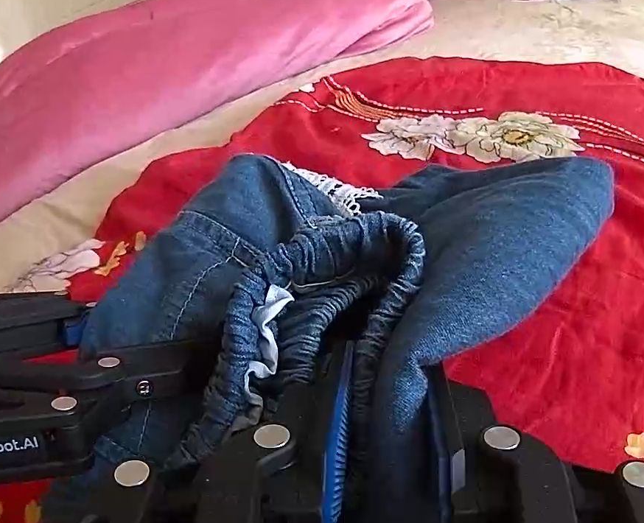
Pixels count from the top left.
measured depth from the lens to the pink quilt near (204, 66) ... 0.661 meters
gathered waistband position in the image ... (336, 258)
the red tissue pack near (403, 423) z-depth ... no red tissue pack in this image
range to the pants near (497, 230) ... 0.118 meters
